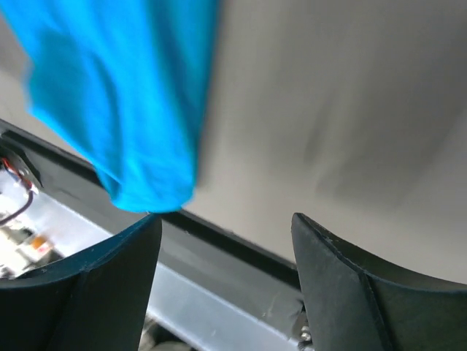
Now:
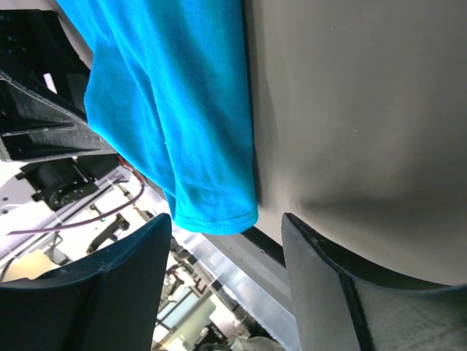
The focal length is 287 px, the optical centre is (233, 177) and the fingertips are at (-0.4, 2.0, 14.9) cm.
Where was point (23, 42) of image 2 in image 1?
out of view
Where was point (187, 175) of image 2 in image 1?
[143, 154]
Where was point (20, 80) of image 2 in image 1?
out of view
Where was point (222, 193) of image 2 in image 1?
[176, 169]
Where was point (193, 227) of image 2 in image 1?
[137, 205]
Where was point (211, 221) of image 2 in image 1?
[158, 198]
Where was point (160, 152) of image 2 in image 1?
[111, 137]
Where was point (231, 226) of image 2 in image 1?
[176, 203]
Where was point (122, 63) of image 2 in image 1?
[75, 53]
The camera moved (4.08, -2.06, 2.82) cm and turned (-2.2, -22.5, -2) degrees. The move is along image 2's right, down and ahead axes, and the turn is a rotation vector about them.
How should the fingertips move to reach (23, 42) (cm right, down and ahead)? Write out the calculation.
Same point in image 1: out of view, so can't triangulate
Depth ≈ 23.0 cm
Right of the camera ≈ -17.1 cm
Down from the camera ≈ -11.0 cm
From the fingertips = (right, down, depth) - fingertips = (-17.1, -11.0, 23.0) - (-0.4, 2.0, 14.9) = (-16.7, -13.0, 8.1) cm
Between the fingers? no
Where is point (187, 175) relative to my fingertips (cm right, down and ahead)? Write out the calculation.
Same point in image 1: (143, 154)
Lens distortion: small
Corrected for the turn = (143, 154) rotated by (2.2, 22.5, 2) degrees = (259, 143)
Parallax in x = 259 - 187 = 72 px
Pixels from centre = 259 - 233 = 26 px
Depth = (focal length · move right - pixels from centre · move ahead) / parallax = (287 · 4.08 - 26 · 2.82) / 72 = (1170.96 - 73.32) / 72 = 1097.64 / 72 = 15.2 cm
Right of the camera = (x - centre x) · depth / focal length = (187 - 233) · 15.2 / 287 = -2.4 cm
Down from the camera = (y - centre y) · depth / focal length = (175 - 177) · 15.2 / 287 = -0.1 cm
From the fingertips = (right, down, depth) - fingertips = (-2.4, -0.1, 15.2) - (-0.4, 2.0, 14.9) = (-2.0, -2.1, 0.3) cm
Between the fingers? no
